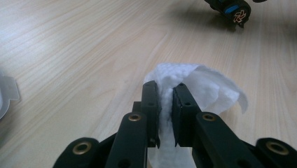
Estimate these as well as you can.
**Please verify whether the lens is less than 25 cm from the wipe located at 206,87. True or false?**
True.

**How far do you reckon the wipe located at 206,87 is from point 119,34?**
13.6 cm.

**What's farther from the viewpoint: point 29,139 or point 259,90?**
Point 259,90.

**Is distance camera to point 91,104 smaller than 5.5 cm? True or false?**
False.

